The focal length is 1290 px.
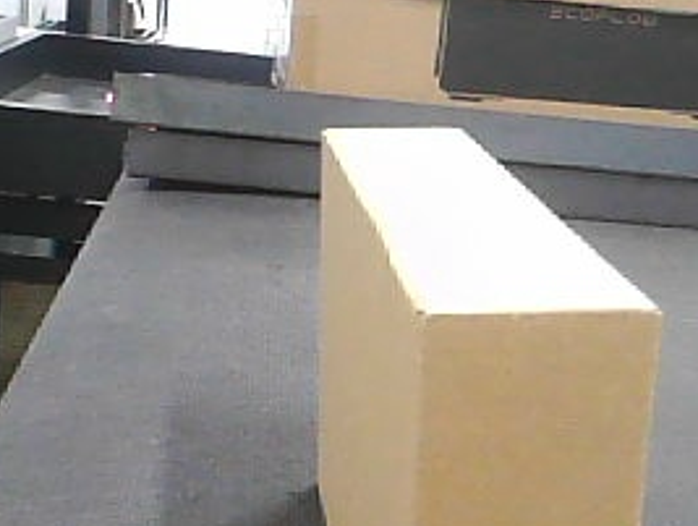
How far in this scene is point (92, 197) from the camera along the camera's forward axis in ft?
4.44

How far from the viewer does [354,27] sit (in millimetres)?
997

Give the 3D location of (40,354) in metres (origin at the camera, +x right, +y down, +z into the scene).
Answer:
(-0.157, 0.047, 0.649)

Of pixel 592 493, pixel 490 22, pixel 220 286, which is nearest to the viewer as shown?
pixel 592 493

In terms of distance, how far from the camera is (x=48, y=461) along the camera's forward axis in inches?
20.76

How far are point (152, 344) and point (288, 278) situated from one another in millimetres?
152

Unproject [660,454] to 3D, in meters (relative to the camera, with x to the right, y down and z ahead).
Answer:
(0.140, 0.087, 0.599)

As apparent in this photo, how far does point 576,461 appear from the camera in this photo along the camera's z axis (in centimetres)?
29.8

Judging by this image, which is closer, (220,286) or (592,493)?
(592,493)

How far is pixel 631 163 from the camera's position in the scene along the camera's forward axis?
1.02m

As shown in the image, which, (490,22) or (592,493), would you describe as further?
(490,22)

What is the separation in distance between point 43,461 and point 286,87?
0.54m

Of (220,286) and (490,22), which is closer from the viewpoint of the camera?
(220,286)

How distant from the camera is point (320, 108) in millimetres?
985

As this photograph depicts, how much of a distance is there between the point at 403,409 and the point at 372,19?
2.374 ft

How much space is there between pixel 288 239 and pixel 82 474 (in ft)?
1.31

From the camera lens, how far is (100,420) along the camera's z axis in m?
0.57

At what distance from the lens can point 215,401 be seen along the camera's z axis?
0.61 metres

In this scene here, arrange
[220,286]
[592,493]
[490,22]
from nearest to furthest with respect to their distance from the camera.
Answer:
[592,493]
[220,286]
[490,22]

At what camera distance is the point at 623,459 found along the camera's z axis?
0.983ft

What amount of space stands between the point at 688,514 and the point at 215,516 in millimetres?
198

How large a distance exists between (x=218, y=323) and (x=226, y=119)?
0.31 m

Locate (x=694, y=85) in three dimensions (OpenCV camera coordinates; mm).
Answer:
(267, -138, 1040)
